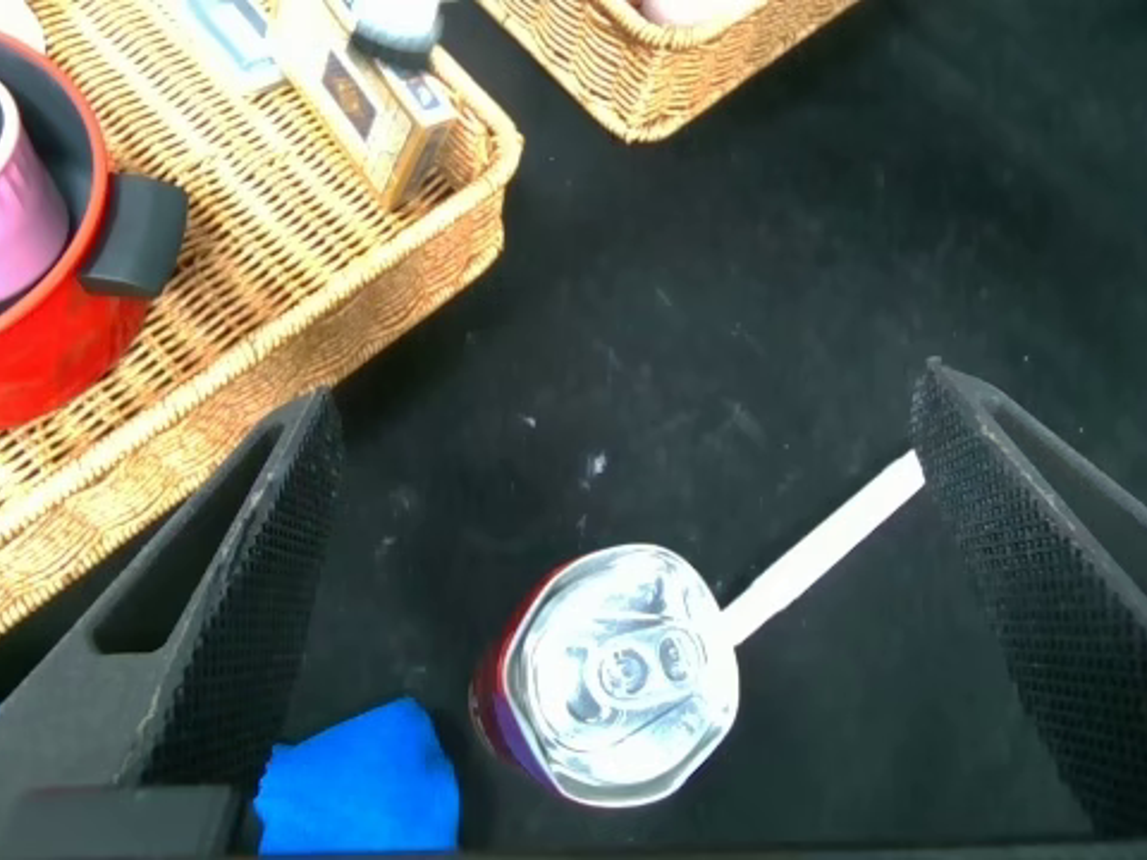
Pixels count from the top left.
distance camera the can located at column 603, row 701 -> ~16.3 centimetres
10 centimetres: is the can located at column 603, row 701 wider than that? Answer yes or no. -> No
